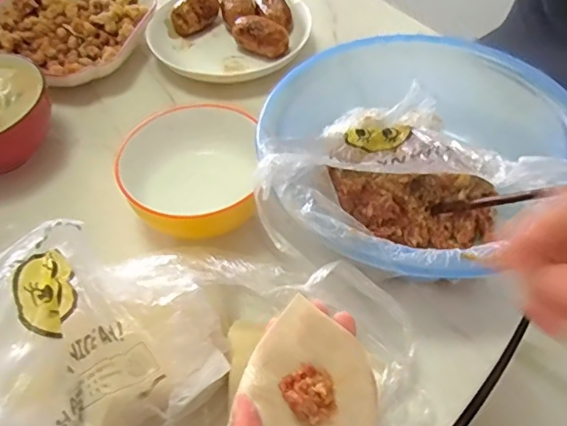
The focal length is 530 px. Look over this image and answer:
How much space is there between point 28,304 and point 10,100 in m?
0.26

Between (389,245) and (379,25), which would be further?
(379,25)

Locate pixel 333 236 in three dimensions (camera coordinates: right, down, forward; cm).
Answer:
(3.2, 1.5, 34.2)

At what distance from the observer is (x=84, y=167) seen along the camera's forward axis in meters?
0.50

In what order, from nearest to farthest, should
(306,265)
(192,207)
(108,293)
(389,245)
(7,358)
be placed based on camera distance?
1. (7,358)
2. (108,293)
3. (389,245)
4. (306,265)
5. (192,207)

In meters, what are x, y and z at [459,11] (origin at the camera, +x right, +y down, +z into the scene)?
(0.569, -0.651, 1.755)

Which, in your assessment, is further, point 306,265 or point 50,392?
point 306,265

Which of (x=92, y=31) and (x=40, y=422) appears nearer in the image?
(x=40, y=422)

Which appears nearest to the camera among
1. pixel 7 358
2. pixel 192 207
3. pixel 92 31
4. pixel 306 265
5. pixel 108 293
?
pixel 7 358

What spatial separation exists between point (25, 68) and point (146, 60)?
0.487 feet

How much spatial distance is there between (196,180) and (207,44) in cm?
24.0

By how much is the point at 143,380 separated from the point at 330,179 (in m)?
0.21

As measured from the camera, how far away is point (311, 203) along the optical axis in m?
0.36

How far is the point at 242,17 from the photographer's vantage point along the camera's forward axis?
1.883 ft

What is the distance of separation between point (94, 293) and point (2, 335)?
1.97 inches

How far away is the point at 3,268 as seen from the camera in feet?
0.94

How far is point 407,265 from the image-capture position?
1.095ft

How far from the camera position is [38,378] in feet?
0.91

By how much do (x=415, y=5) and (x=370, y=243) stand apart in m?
1.63

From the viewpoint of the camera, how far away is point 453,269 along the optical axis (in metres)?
0.33

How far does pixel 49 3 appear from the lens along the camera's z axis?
59.3 cm

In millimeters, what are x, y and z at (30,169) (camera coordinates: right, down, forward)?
(-240, -41, 499)

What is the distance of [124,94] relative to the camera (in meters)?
0.57
